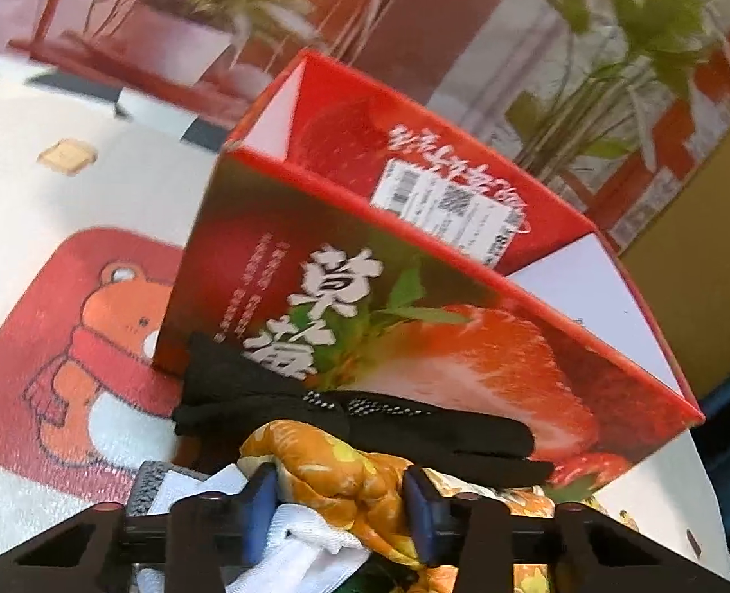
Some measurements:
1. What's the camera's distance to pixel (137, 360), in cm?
22.6 cm
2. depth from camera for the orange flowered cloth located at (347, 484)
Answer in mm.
132 mm
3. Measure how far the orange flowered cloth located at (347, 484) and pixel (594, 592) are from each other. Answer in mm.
87 mm
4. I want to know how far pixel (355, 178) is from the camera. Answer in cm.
39.6 cm
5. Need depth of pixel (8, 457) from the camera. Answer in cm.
15.4 cm
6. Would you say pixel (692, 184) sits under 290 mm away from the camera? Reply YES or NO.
NO
